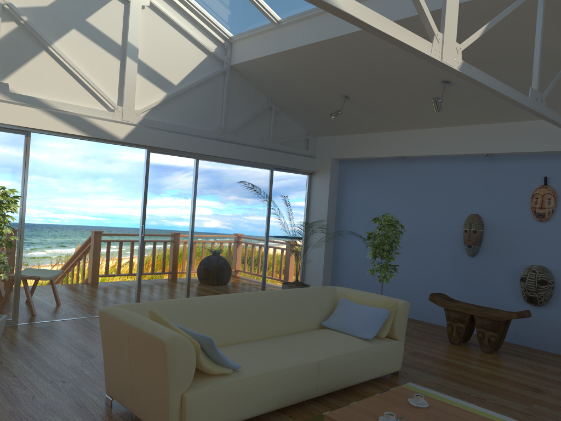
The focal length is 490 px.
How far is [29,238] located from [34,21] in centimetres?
738

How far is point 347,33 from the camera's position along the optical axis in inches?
201

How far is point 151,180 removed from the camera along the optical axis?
5.89m

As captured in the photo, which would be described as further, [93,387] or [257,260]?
[257,260]

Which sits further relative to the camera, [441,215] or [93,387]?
[441,215]

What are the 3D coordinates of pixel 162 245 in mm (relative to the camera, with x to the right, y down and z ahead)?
(-1466, 432, 6032)

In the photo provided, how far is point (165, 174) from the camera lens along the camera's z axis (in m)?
6.01

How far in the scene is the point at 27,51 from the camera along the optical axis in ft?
16.1

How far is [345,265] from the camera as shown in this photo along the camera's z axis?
7498 mm

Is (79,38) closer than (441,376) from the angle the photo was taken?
No

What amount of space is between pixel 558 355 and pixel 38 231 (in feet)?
34.3

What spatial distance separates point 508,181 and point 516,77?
1.41 m

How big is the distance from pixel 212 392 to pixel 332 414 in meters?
0.70

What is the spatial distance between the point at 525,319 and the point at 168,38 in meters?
5.38

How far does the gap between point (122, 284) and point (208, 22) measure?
4131 mm

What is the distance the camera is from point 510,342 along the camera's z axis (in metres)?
5.68

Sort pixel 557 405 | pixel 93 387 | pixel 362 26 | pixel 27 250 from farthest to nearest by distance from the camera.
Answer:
pixel 27 250, pixel 557 405, pixel 93 387, pixel 362 26

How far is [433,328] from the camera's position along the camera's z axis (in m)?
6.11

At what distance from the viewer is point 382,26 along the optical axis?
7.59ft

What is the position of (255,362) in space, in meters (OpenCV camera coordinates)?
(-0.17, 0.99, 3.16)

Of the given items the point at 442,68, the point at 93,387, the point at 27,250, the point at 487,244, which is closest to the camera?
the point at 442,68

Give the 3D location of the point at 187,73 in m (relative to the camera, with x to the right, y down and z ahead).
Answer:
(-1.18, -1.75, 6.18)

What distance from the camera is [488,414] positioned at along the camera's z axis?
137 inches
